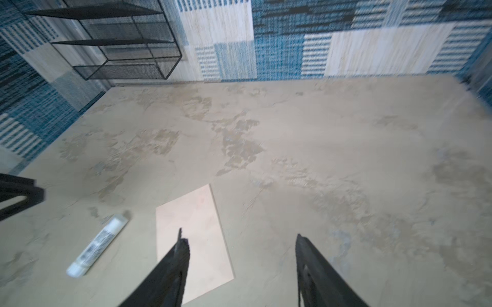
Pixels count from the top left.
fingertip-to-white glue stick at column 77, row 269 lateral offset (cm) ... 27.1 left
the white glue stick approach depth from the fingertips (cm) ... 11.3
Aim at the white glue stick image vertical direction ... down
